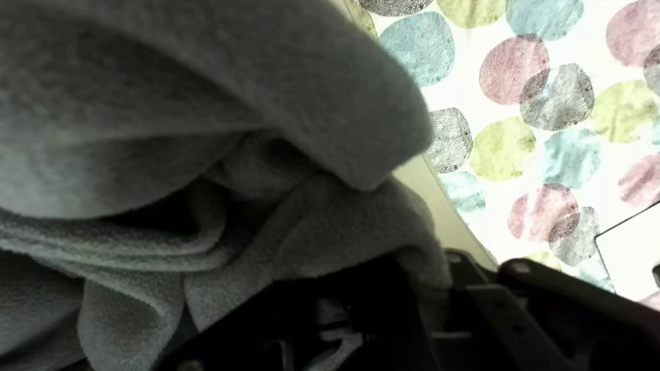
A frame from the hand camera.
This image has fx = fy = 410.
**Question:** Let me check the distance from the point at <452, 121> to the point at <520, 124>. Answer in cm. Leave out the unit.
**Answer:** 13.2

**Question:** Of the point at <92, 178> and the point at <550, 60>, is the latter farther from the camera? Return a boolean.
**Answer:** True

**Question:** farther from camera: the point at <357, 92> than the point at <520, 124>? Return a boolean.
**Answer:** False

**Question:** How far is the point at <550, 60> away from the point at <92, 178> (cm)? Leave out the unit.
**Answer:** 84.1

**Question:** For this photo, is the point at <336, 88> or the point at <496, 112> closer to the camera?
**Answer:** point at <336, 88>

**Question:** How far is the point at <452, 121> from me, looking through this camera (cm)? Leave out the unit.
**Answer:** 76.8

